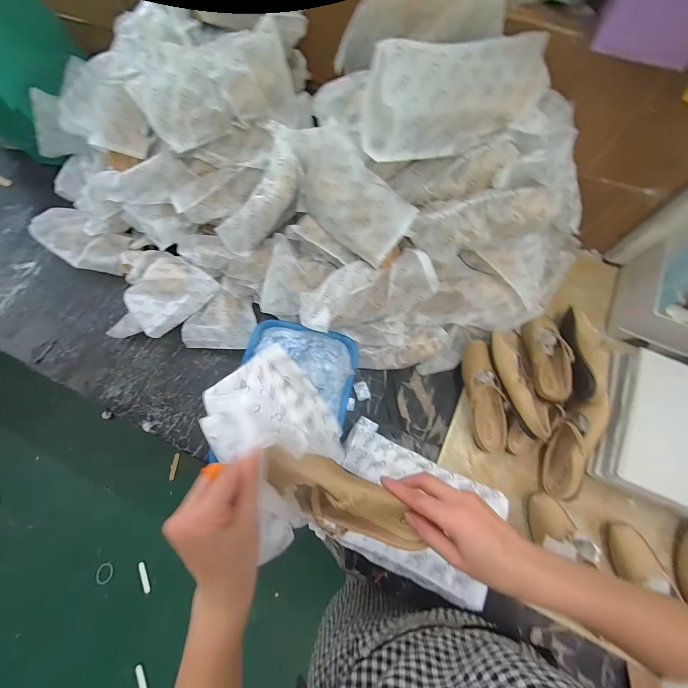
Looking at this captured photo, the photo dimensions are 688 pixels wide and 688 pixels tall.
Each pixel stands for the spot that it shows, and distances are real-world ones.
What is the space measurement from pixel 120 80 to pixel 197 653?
33.62 inches

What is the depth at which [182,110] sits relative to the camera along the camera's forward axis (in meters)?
0.546

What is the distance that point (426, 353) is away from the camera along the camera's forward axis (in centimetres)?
69.2

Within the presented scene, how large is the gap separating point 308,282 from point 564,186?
1.592ft

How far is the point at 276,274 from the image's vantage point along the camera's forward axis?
0.632m

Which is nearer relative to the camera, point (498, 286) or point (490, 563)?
point (490, 563)

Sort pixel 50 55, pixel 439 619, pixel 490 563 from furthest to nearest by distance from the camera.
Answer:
pixel 50 55 → pixel 439 619 → pixel 490 563

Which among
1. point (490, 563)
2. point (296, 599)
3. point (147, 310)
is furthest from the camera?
point (296, 599)

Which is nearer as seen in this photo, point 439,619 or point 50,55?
point 439,619

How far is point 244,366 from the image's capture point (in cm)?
46.7

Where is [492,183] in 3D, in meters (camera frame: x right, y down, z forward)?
(0.248, -0.268, 0.506)

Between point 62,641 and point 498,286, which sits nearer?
point 498,286

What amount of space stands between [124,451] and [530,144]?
192.2 centimetres

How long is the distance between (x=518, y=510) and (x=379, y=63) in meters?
0.800

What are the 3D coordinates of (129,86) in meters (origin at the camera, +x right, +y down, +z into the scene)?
(-0.390, -0.469, 0.550)

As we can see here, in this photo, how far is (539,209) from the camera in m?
0.500

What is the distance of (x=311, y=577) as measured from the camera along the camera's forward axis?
118.6 centimetres

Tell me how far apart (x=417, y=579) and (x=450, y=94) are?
2.601 ft

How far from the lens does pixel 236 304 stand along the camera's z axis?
0.741 m

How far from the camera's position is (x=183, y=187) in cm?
63.8

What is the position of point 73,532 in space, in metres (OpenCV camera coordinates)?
(-1.189, 0.830, 1.331)

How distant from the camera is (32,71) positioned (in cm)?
78.5

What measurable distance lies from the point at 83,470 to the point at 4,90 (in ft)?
4.738
